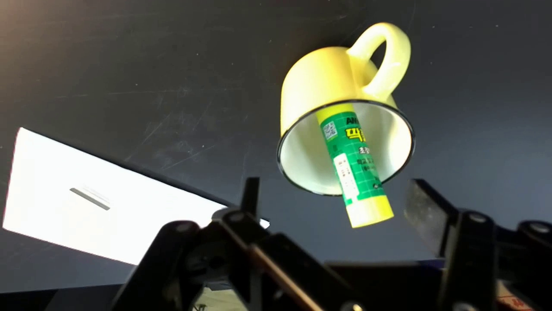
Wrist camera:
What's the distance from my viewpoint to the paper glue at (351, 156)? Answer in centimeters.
~20.7 cm.
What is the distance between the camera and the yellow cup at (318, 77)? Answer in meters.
~0.229 m.
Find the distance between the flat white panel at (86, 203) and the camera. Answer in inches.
~15.9 in.
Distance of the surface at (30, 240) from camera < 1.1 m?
Yes.
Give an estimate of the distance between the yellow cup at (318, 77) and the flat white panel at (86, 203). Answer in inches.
~13.6 in.
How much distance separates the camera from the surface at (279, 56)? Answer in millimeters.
~267 mm.
